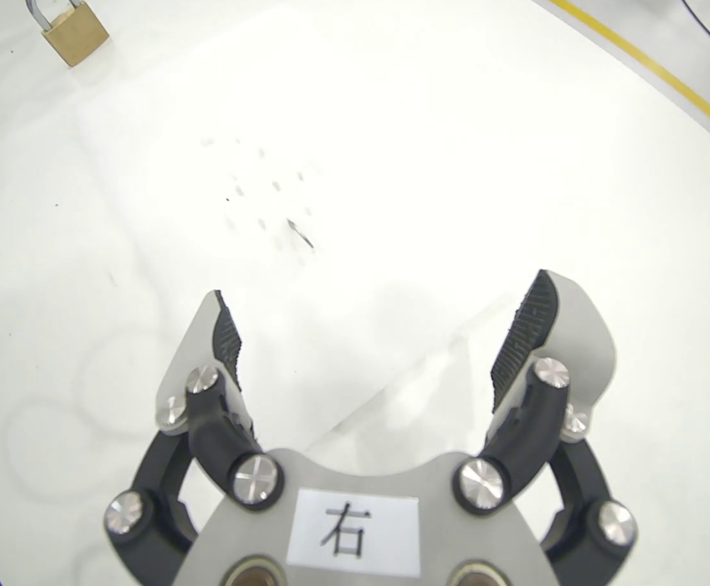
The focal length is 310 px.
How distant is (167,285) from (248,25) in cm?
23.8

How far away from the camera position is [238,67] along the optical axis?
9.18 inches

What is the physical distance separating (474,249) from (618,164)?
0.451 ft

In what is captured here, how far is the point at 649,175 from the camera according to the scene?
21.0 centimetres

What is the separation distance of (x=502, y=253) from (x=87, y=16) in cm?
38.2

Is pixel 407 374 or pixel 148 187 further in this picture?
pixel 148 187

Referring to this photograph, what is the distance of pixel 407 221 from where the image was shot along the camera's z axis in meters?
0.199

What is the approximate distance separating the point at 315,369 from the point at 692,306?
0.804 ft

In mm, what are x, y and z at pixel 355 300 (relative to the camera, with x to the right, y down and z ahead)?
(1, 6, 186)

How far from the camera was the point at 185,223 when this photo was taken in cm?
19.9

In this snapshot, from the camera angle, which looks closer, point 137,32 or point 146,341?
point 146,341

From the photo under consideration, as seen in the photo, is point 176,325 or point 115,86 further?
point 115,86

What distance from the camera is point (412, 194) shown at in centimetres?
20.4

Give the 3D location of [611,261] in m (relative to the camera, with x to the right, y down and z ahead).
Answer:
(0.168, -0.020, 0.193)

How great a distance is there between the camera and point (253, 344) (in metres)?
0.180

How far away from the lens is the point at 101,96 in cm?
22.9

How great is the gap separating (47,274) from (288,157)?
0.183 meters

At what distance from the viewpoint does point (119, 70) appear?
0.774ft

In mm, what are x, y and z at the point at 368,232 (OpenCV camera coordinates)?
(10, -38, 197)

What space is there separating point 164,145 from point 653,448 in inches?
14.65

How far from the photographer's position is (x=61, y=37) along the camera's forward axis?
8.49 inches
